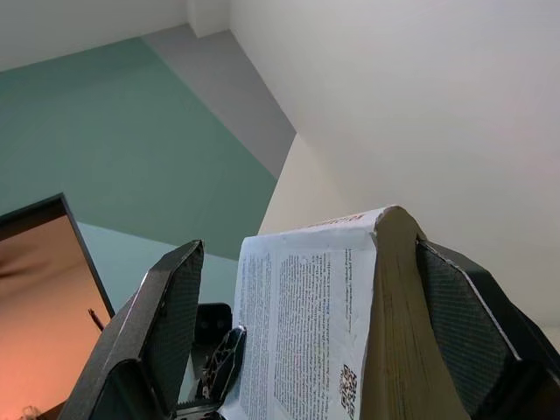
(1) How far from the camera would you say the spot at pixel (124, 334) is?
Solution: 0.07 m.
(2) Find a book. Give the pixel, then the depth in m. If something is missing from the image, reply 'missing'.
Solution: (314, 332), 0.14 m
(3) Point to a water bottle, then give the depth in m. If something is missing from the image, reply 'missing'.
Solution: missing
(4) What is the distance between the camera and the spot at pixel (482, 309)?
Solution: 0.07 m.
